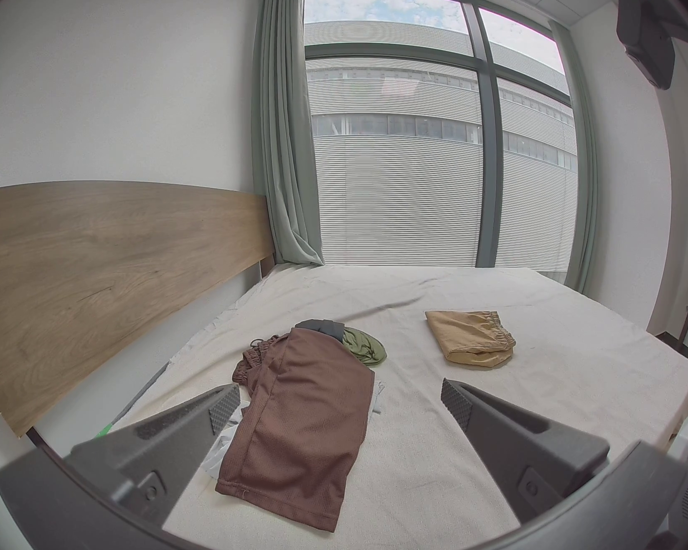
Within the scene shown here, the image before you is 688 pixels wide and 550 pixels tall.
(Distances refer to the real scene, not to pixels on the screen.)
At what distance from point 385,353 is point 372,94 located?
1.66 m

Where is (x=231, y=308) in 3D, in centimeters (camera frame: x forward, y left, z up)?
(81.6, 46.2, -13.8)

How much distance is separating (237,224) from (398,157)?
3.758 ft

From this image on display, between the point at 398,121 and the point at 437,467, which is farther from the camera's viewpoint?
the point at 398,121

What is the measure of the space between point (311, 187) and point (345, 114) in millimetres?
600

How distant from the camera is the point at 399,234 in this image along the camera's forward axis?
59.30 inches

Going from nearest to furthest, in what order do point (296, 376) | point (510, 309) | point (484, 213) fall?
point (296, 376), point (510, 309), point (484, 213)

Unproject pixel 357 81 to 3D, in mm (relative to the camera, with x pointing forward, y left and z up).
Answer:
(1234, -110, 1388)

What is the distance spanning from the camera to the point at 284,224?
1.30 m

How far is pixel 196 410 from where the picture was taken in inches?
2.30

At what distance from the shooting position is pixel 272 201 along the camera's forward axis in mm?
1276

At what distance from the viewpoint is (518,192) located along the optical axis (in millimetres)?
1348

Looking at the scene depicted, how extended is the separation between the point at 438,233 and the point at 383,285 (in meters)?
0.76

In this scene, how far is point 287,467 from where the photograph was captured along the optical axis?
243mm

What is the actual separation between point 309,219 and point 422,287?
2.660ft

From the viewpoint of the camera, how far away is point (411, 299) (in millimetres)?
904

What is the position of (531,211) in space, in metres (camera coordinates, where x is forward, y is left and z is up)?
(1.378, -1.517, 0.510)

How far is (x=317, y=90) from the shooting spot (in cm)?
123.9

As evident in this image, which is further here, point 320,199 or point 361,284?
point 320,199

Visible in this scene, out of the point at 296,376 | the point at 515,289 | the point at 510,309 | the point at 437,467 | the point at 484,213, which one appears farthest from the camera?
the point at 484,213

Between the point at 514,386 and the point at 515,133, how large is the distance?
184.5 cm

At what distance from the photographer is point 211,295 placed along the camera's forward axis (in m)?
0.78

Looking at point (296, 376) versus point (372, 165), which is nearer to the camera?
point (296, 376)
